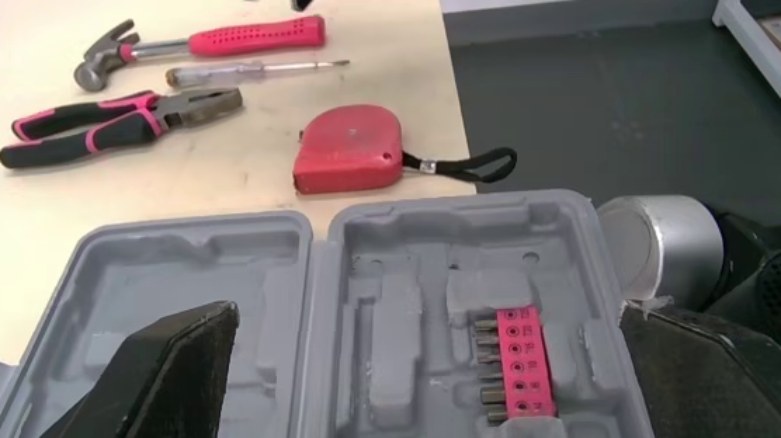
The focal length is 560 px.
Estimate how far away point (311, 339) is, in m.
0.220
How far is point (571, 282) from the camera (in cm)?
22.9
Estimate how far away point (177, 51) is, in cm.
40.2
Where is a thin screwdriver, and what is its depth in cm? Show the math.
Pixel: (256, 69)
Endpoints: (168, 79), (345, 65)
Span in the image = √((345 - 168)² + (79 - 65)²) = 178 px
Actual span ≈ 12.2 cm
Distance from the camera = focal length × actual span / span in the image = 560 × 12.2 / 178 = 38.4 cm
